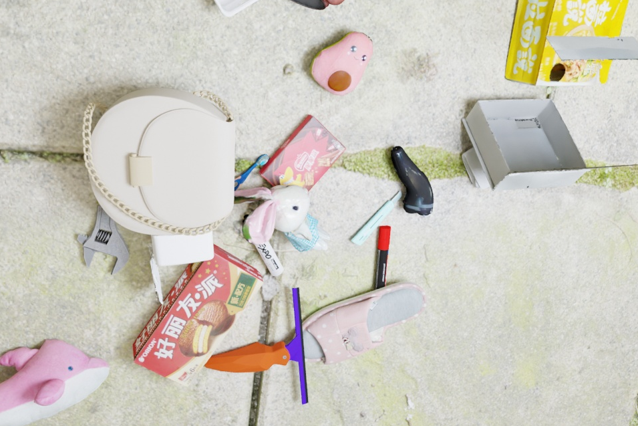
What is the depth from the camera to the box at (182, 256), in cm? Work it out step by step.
Edges: (162, 235), (162, 303)
Physical size parallel to the image plane ~ 11.1 cm
Size in the image = 303 - 235 = 68 px
Focal length ~ 610 px
Distance from the camera = focal length * physical size / size in the image = 610 * 11.1 / 68 = 99.6 cm
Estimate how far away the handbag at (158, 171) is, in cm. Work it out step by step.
Edges: (84, 160), (234, 160)
Physical size parallel to the image plane ~ 22.4 cm
Size in the image = 234 - 84 = 150 px
Distance from the camera = focal length * physical size / size in the image = 610 * 22.4 / 150 = 91.1 cm
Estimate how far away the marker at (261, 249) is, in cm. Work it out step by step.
Edges: (245, 223), (280, 275)
Physical size parallel to the image plane ~ 11.0 cm
Size in the image = sqrt((280 - 245)**2 + (275 - 223)**2) = 63 px
Distance from the camera = focal length * physical size / size in the image = 610 * 11.0 / 63 = 106.5 cm
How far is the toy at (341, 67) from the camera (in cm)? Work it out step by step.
Edges: (365, 34), (322, 87)
Physical size parallel to the image plane ~ 11.2 cm
Size in the image = sqrt((365 - 322)**2 + (87 - 34)**2) = 68 px
Distance from the camera = focal length * physical size / size in the image = 610 * 11.2 / 68 = 100.5 cm
